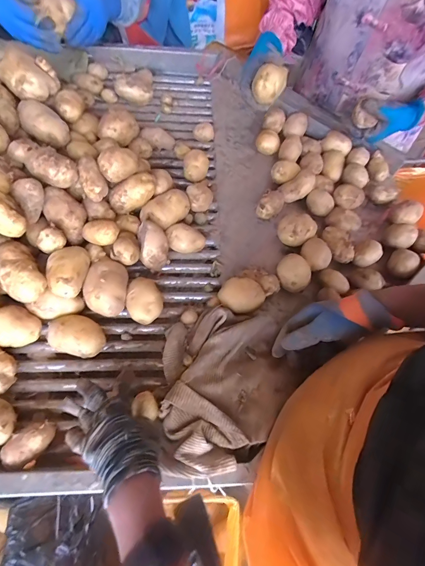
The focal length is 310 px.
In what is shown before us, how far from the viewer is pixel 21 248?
0.50 meters

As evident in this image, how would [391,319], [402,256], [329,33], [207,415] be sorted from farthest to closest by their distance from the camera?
[329,33]
[402,256]
[207,415]
[391,319]

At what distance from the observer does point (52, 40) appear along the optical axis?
0.62 meters

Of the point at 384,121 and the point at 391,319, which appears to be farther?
the point at 384,121

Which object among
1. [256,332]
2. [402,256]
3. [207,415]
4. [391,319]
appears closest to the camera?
[391,319]

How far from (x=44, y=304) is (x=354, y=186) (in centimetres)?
68.3

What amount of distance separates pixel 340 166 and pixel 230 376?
0.58m

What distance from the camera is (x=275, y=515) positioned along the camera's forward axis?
1.173ft

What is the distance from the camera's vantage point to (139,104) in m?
0.82

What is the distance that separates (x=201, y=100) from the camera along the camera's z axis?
2.867 ft

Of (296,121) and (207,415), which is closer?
(207,415)

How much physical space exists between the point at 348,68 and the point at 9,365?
0.89 m

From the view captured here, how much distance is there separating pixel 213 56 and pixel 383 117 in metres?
0.52

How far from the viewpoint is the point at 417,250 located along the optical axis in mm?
657

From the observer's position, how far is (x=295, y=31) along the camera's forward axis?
2.433 feet

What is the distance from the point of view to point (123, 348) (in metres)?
0.53

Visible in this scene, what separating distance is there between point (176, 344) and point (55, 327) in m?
0.19

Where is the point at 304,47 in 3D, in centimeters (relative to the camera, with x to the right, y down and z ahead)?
(22.3, -57.0, 76.3)

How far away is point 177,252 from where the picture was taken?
61.6cm

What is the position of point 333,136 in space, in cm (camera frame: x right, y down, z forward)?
(29.6, -35.9, 76.7)

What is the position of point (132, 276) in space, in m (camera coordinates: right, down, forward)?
(-0.156, -0.013, 0.604)

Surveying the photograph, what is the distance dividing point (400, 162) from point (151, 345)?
748 mm

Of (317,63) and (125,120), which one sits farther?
(317,63)
